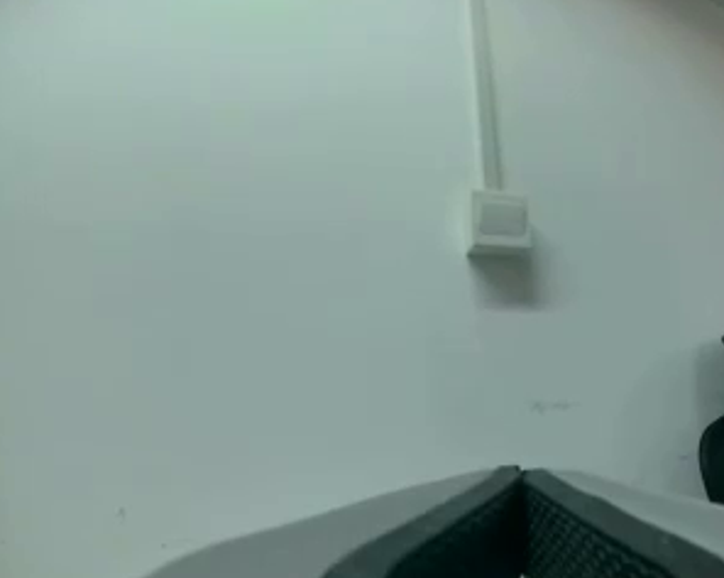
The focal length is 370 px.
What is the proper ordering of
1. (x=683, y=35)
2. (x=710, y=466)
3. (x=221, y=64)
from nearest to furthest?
(x=710, y=466) → (x=221, y=64) → (x=683, y=35)

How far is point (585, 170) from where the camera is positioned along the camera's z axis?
0.547 metres

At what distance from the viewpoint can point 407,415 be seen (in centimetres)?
46.9

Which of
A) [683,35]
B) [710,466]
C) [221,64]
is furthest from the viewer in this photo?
[683,35]

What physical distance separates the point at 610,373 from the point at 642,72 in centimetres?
72.3

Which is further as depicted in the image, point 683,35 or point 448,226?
point 683,35

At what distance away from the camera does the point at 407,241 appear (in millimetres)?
520

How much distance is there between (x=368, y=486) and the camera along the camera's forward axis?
1.478 feet

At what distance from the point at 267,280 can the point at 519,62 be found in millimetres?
587

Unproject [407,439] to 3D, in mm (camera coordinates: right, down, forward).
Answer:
(49, 193, 462)

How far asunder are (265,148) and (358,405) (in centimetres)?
37.9

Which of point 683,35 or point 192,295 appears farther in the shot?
point 683,35

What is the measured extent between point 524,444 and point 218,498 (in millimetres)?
405

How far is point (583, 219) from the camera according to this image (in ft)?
1.726

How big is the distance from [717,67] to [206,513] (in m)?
1.553

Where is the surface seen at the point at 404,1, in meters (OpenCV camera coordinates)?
(0.037, -0.551, 0.625)

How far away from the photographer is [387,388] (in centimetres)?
47.7

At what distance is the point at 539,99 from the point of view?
579 millimetres

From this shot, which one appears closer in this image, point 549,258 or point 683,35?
point 549,258

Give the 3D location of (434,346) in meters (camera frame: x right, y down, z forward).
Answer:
(0.092, 0.077, 0.487)

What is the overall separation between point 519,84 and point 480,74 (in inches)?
3.05

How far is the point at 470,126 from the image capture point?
562 millimetres

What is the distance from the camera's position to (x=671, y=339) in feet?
1.557
